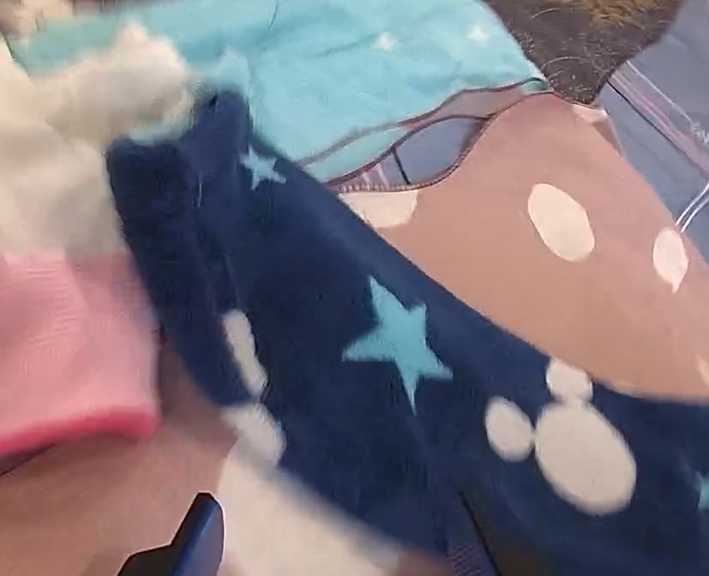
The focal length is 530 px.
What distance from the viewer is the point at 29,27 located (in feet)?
0.692

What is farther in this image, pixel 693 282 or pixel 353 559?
pixel 693 282

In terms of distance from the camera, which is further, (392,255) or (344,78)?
(344,78)

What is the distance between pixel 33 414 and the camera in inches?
4.28

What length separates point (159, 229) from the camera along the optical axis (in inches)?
5.57

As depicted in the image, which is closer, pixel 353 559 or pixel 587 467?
pixel 353 559

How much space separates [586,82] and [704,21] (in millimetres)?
317

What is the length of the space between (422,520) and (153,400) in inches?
3.81

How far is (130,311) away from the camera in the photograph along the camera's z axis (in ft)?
0.457

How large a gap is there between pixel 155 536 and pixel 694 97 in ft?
3.225

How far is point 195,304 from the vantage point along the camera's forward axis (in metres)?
0.150

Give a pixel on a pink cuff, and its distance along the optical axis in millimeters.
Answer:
[18,267], 114 millimeters

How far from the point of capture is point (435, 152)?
0.339m

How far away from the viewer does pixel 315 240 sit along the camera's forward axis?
210mm

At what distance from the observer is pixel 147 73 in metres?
0.162

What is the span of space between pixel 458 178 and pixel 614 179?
22.3 centimetres

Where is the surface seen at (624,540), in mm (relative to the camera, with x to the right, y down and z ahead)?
(111, 97, 175)

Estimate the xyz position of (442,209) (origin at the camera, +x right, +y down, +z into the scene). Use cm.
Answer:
(5.3, -4.8, 31.3)
